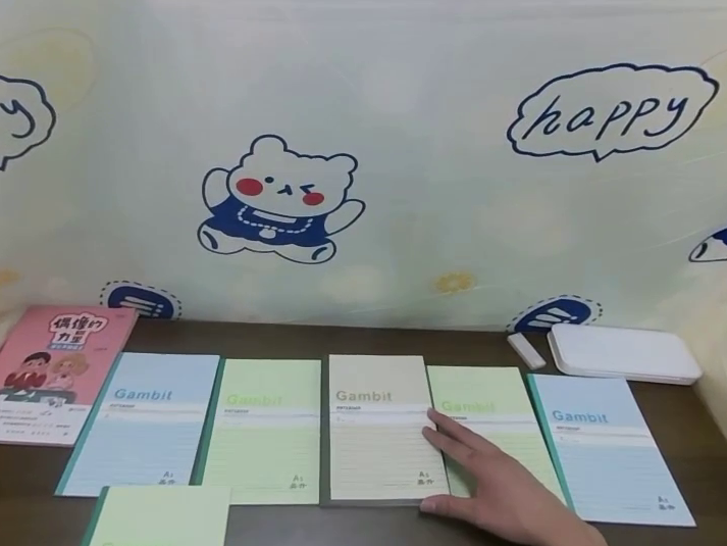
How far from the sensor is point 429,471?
1.924 ft

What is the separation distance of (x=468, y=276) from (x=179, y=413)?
0.437 metres

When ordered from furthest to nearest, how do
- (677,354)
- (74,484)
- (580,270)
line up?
(677,354) → (580,270) → (74,484)

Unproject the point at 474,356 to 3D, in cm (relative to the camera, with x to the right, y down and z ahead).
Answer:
(16.9, 14.2, 74.8)

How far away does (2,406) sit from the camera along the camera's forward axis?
0.618 meters

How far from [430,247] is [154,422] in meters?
0.435

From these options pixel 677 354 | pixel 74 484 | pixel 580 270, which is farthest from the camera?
pixel 677 354

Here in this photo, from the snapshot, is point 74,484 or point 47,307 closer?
point 74,484

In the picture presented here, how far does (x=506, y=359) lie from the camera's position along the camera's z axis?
2.457ft

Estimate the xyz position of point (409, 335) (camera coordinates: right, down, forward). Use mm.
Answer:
(72, 109, 772)

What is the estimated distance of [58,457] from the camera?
0.580m

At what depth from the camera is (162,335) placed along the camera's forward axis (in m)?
0.728

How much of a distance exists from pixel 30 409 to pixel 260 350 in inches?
12.00

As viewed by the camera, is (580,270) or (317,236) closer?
(317,236)

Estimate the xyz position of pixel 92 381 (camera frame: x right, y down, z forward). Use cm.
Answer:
(-37.5, 16.7, 65.7)

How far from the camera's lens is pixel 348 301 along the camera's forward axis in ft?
2.275

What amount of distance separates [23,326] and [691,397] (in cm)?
101.2

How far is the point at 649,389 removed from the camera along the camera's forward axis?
2.467ft

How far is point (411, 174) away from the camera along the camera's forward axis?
50.9 cm

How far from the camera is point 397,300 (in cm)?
69.8

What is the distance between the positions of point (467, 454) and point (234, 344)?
363 mm

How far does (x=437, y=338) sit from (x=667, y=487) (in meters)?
0.345

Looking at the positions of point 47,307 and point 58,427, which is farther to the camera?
point 47,307
